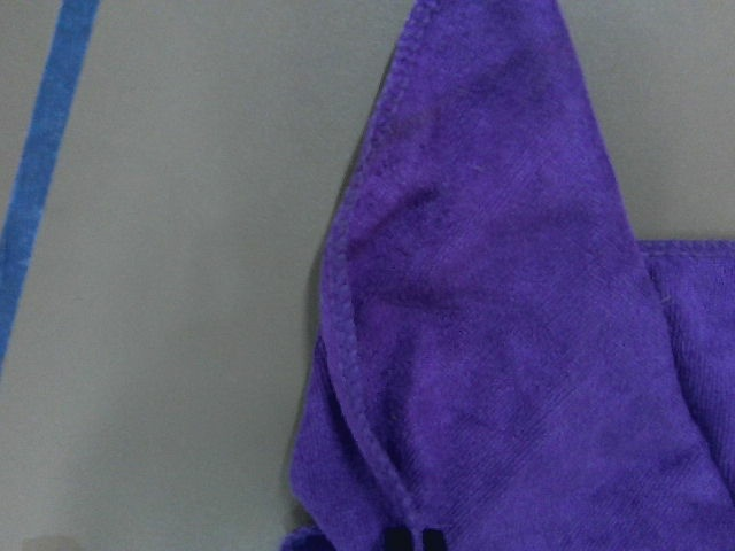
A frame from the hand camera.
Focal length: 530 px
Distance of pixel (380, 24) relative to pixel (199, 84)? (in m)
Around 0.054 m
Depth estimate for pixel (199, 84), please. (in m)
Around 0.150 m
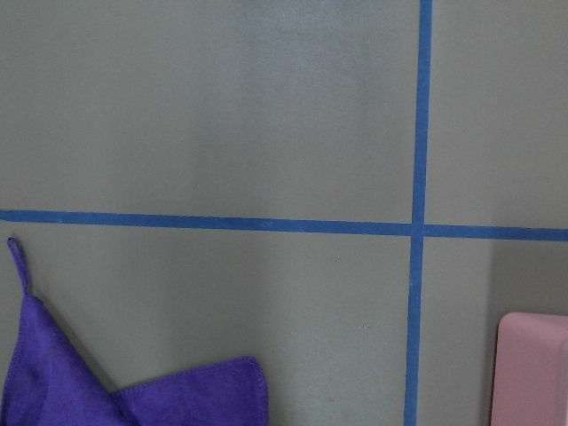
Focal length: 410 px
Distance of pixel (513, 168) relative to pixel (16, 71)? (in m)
Around 0.407 m
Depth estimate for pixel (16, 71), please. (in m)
Around 0.334 m
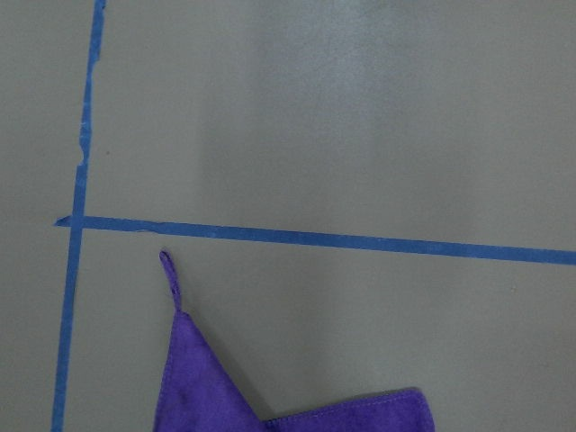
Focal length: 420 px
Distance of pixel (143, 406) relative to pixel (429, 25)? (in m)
Around 0.367 m
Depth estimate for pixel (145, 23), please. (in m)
Around 0.336 m
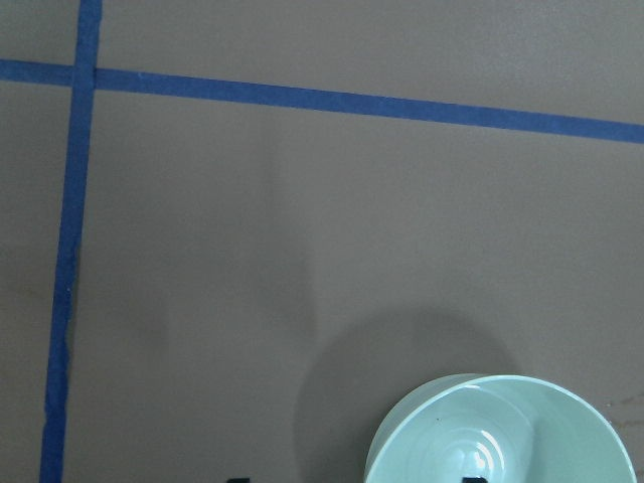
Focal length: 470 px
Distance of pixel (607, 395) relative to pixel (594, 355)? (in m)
Around 0.022 m
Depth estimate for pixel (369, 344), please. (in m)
Around 0.231 m
